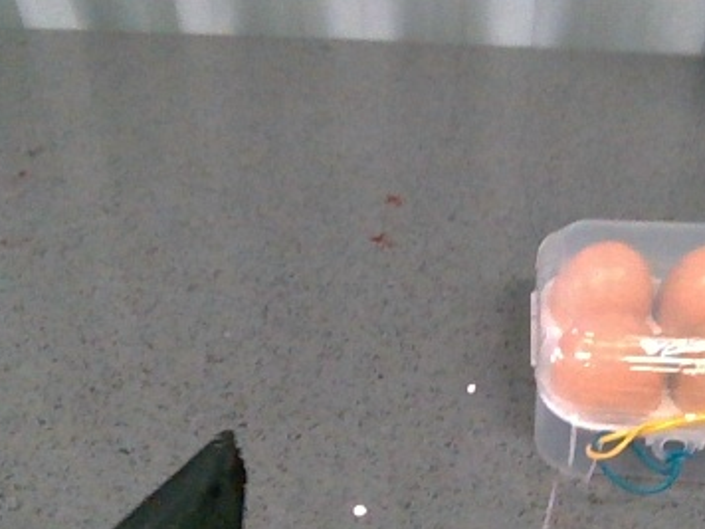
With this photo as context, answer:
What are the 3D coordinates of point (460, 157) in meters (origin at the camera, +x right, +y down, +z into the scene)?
(0.075, -0.073, 0.541)

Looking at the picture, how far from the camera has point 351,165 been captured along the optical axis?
53.6 centimetres

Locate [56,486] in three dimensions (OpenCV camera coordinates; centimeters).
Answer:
(-11.7, 8.8, 31.8)

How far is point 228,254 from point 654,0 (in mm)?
461

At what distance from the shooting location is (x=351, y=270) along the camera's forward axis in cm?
43.2

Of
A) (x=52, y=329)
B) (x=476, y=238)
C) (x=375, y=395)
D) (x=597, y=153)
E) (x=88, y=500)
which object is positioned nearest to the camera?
(x=88, y=500)

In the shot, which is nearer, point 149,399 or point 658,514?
point 658,514

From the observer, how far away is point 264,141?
1.883 feet

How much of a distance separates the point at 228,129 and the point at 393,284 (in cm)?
23.3

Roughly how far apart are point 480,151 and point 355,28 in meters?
0.252

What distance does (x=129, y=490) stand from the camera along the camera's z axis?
314 mm

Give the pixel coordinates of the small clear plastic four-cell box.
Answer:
[670, 345]

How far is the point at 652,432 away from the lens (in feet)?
0.918

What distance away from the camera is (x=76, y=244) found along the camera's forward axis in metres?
0.468

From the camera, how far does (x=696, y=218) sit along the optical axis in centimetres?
46.2

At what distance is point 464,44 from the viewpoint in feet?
2.395

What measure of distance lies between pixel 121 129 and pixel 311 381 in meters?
0.320

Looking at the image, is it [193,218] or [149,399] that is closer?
[149,399]
